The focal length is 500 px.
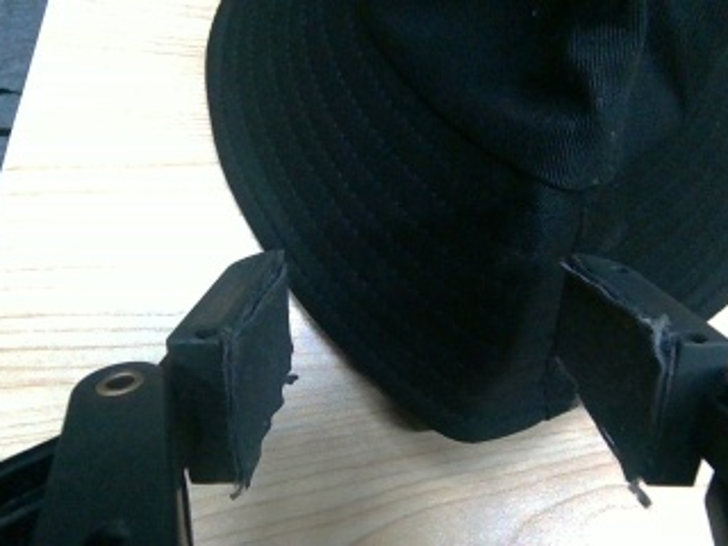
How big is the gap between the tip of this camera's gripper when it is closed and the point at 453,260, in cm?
2.8

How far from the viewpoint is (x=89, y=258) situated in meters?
0.166

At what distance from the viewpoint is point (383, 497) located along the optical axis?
13.8cm

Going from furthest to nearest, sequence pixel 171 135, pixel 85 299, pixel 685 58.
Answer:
1. pixel 171 135
2. pixel 85 299
3. pixel 685 58

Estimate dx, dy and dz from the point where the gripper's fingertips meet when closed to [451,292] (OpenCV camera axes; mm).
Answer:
(11, -2, 24)

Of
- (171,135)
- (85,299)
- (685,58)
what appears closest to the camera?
(685,58)

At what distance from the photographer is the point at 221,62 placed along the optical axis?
0.642 ft

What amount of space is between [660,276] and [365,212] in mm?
99

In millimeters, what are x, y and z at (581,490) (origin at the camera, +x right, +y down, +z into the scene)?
(63, 63, 140)

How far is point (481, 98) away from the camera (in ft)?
0.403

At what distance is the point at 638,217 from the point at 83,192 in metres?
0.192

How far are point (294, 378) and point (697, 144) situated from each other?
168mm

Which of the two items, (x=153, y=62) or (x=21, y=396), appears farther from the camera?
(x=153, y=62)

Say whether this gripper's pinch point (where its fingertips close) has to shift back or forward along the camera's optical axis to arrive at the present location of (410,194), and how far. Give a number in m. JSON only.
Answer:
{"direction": "forward", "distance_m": 0.034}

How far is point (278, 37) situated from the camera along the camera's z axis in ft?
0.648

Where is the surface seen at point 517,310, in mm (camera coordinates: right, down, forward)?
(40, 10, 126)

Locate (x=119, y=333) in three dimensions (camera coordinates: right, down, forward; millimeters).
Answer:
(-76, 19, 156)

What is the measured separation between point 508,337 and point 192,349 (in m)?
0.085

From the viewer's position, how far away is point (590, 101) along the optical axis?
0.319 ft

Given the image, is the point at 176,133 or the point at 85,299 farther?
the point at 176,133

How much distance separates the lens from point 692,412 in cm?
6.9

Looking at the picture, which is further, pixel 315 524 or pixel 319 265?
pixel 319 265

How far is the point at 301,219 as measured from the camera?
16.3 centimetres

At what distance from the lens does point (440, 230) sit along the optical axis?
5.48 inches

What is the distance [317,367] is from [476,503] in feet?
0.199

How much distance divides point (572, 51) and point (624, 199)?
0.080 meters

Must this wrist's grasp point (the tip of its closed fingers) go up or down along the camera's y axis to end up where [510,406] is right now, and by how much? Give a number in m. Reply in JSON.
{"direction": "down", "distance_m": 0.029}
